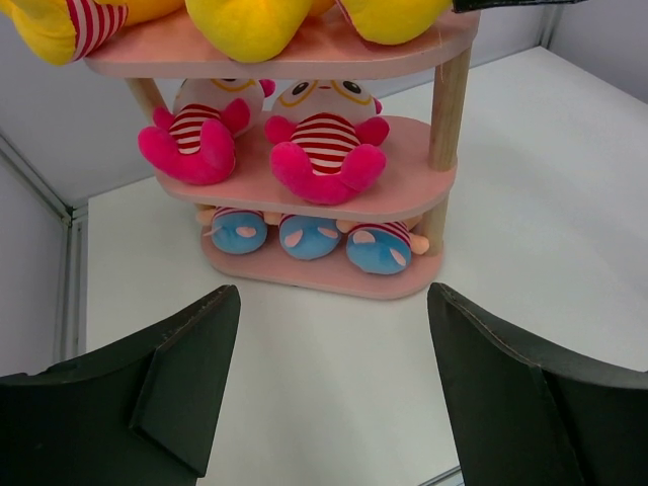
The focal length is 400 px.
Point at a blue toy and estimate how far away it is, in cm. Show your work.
Position in the image: (307, 237)
Endpoints: (279, 237), (340, 237)
Apparent size = 340 - 279 = 61 px
Physical size ≈ 8.7 cm
Distance from the camera = focal length · physical size / apparent size = 400 · 8.7 / 61 = 57.0 cm
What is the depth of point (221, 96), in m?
0.47
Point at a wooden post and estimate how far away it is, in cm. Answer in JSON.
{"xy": [451, 75], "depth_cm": 35.8}
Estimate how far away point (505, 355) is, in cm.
8.1
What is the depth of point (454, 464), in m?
0.43
